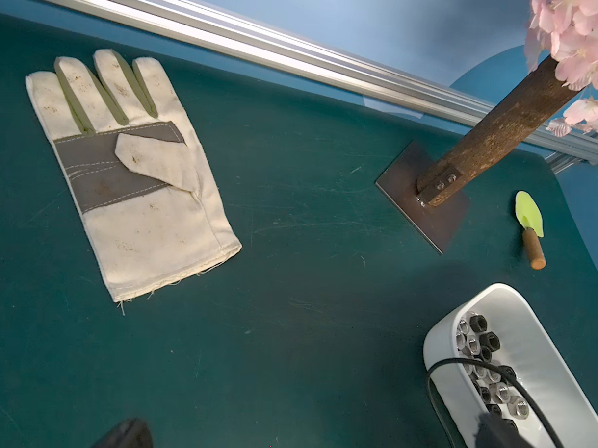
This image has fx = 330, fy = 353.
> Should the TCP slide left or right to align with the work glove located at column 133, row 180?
Going by the photo, left.
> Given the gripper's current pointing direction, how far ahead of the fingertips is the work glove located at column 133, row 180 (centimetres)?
25.0 centimetres forward.
